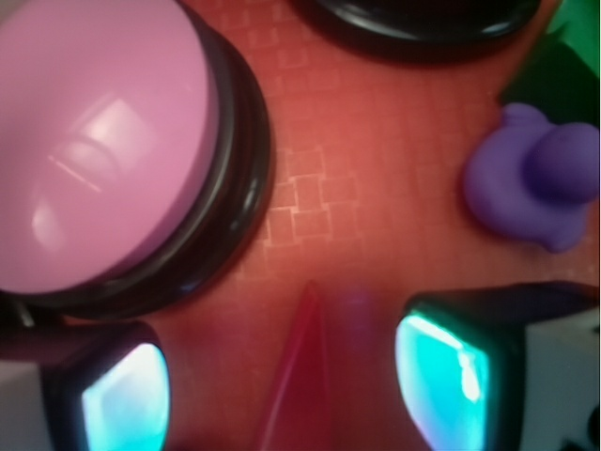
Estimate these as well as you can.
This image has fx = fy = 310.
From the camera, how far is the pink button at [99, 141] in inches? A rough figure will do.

~2 inches

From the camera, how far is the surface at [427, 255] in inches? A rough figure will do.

~3 inches

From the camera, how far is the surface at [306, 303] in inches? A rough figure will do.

~3 inches

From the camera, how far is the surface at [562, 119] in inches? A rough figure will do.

~3 inches

